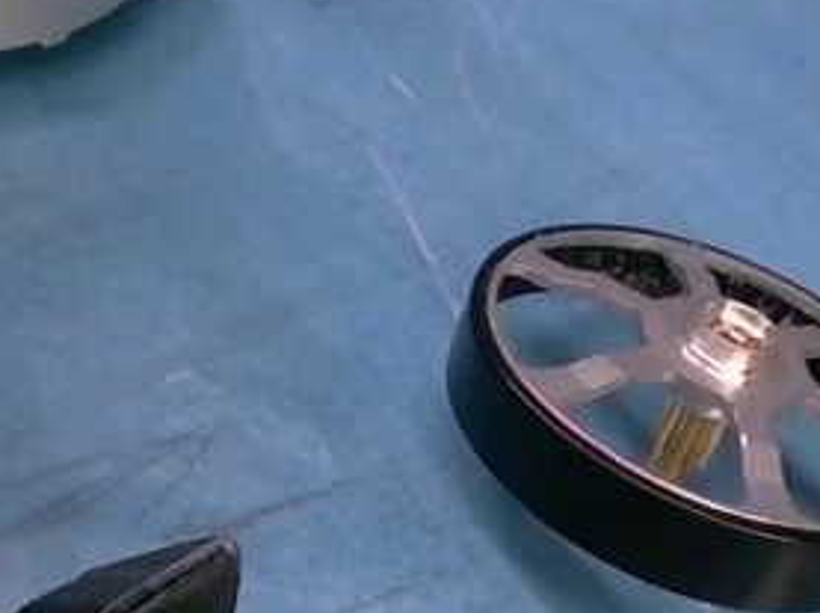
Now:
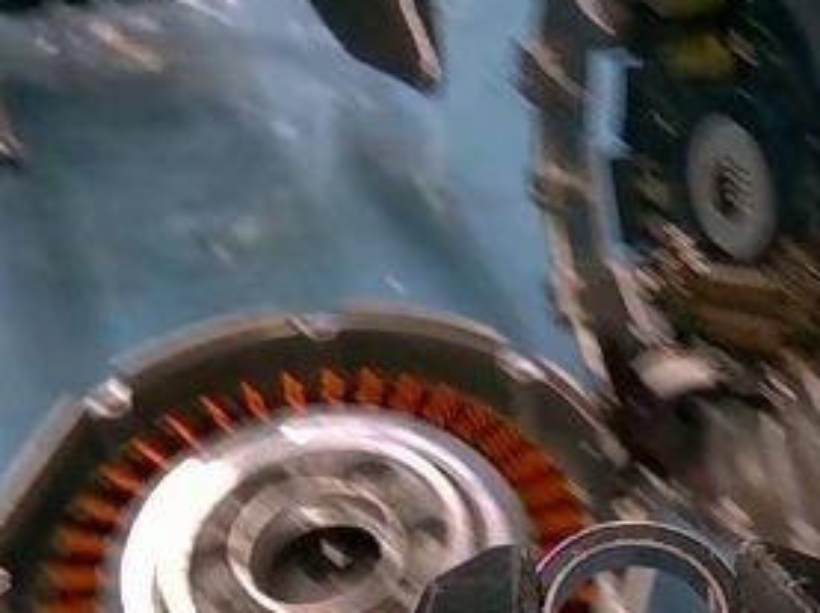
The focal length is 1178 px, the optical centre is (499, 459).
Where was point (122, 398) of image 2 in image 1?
out of view
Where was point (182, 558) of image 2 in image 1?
out of view
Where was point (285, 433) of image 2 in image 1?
out of view
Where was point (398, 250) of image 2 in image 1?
out of view
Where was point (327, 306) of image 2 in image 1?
out of view
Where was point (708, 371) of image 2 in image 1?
moved
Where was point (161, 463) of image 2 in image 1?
out of view
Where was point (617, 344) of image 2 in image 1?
moved
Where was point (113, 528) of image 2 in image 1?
out of view
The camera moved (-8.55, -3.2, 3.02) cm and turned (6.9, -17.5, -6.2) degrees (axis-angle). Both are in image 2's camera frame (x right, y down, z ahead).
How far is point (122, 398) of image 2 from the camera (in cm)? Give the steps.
Same point in image 1: out of view, so can't triangulate
Estimated depth ≈ 17.9 cm
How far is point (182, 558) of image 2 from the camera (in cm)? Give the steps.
Same point in image 1: out of view, so can't triangulate
Estimated depth ≈ 16.4 cm
